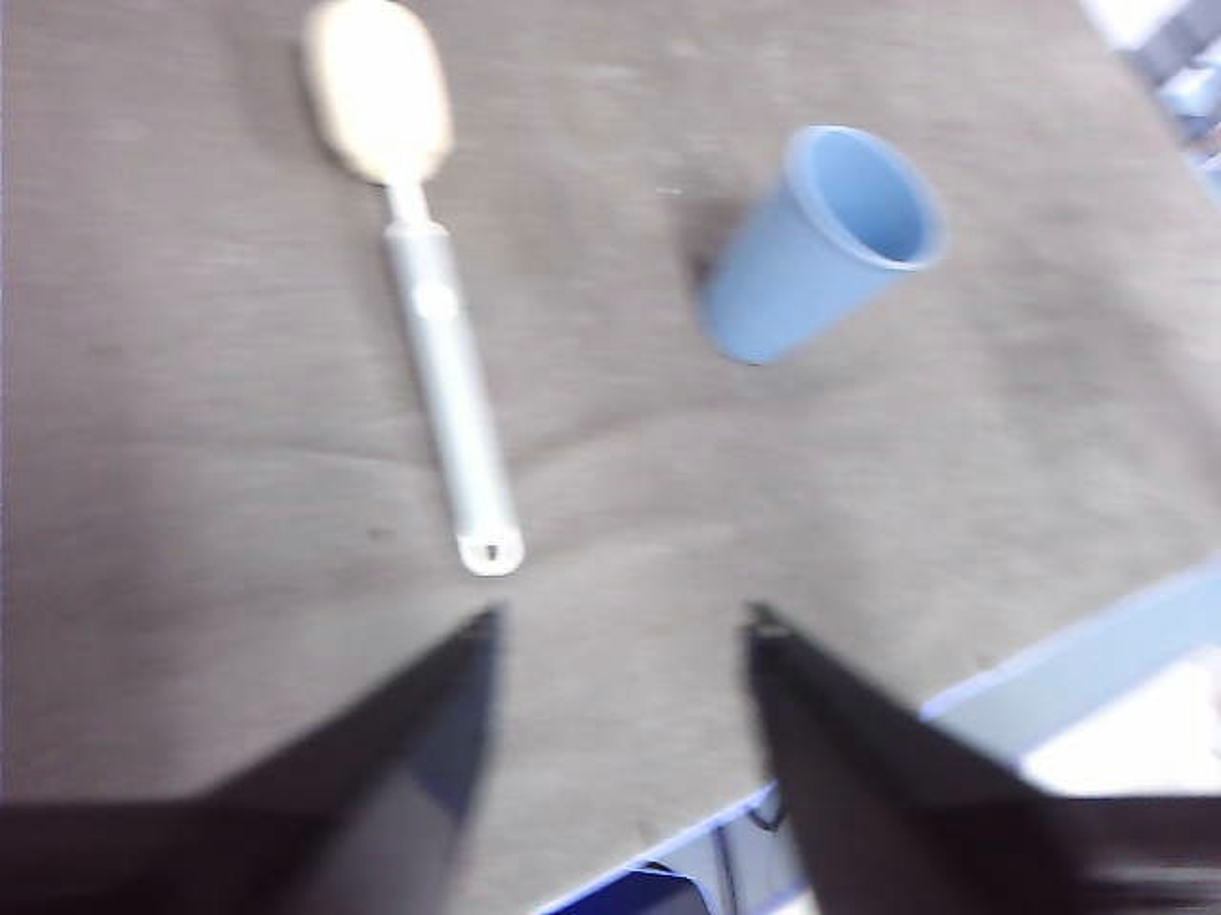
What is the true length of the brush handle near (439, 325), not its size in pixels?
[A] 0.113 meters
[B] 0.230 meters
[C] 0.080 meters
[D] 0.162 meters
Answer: [D]
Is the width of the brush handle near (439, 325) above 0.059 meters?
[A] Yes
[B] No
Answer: [B]
